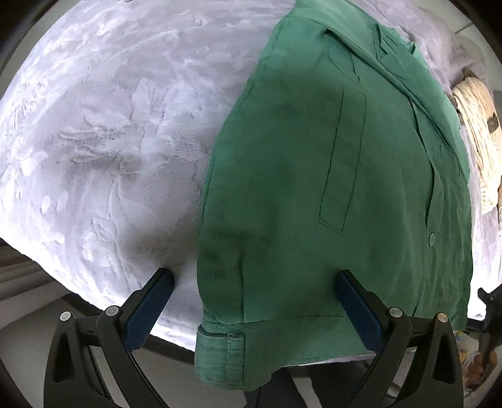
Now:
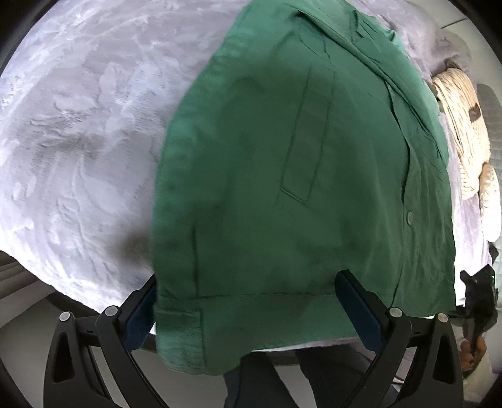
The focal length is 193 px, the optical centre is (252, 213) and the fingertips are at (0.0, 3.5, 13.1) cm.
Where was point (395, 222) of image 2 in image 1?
[418, 245]
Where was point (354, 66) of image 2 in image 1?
[380, 84]
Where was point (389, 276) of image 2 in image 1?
[410, 297]
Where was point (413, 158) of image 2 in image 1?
[436, 178]
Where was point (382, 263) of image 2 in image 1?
[405, 285]
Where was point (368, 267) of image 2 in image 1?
[393, 290]
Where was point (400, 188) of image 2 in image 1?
[424, 210]
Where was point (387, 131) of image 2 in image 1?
[413, 152]
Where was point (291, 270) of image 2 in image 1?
[325, 295]
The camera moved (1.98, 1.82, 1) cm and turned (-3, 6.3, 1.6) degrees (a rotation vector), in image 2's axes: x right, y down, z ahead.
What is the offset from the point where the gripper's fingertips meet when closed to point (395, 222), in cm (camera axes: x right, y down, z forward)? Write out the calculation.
Same point in image 1: (418, 245)
Lens distortion: too large to triangulate
Depth ≈ 15.4 cm
Right of the camera ≈ 14.2 cm
Down from the camera ≈ 0.9 cm
From the fingertips = (right, down, depth) − fingertips = (14.2, 0.9, 15.4) − (0.0, 3.5, 13.1) = (14.2, -2.6, 2.3) cm
Between the fingers? no
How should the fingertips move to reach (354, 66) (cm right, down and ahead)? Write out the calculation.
Same point in image 1: (380, 84)
Lens distortion: too large to triangulate
Depth ≈ 14.8 cm
Right of the camera ≈ 11.6 cm
Down from the camera ≈ -16.7 cm
From the fingertips = (right, down, depth) − fingertips = (11.6, -16.7, 14.8) − (0.0, 3.5, 13.1) = (11.6, -20.2, 1.7) cm
Between the fingers? no
